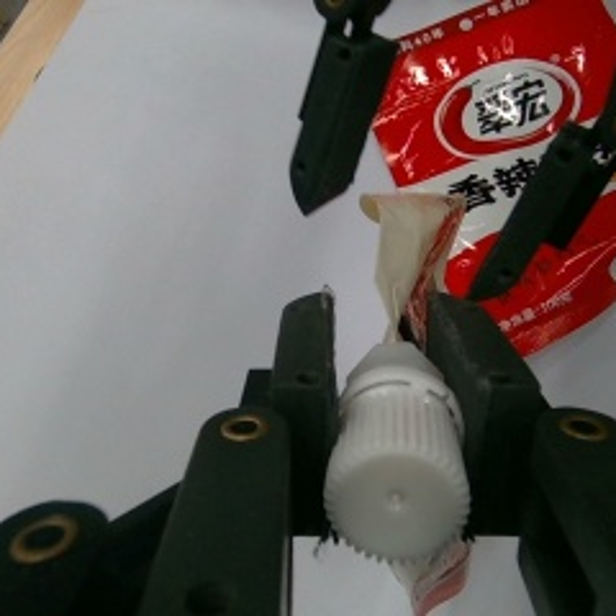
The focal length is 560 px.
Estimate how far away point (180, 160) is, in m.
0.369
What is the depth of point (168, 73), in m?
0.405
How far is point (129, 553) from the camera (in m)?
0.064
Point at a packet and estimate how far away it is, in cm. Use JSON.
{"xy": [504, 70], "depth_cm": 33.7}
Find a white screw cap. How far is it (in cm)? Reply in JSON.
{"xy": [393, 481], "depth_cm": 7.3}
